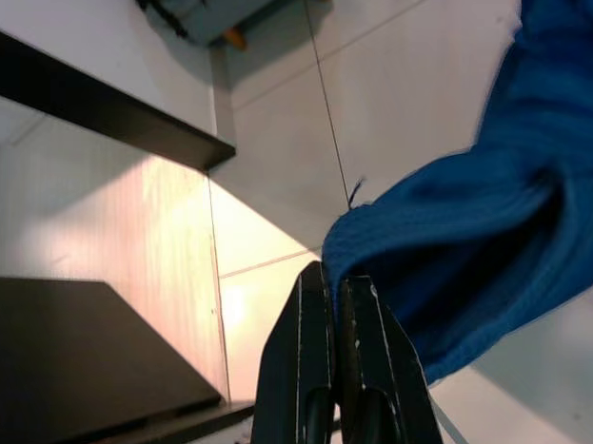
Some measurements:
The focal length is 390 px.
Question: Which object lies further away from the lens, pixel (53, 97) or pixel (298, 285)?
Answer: Pixel (53, 97).

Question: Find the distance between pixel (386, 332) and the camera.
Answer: 0.076 m.

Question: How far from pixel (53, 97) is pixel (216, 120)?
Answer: 0.433 m.

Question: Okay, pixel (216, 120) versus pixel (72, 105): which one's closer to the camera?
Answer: Pixel (72, 105).

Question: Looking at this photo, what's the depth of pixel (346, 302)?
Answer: 0.080 m.

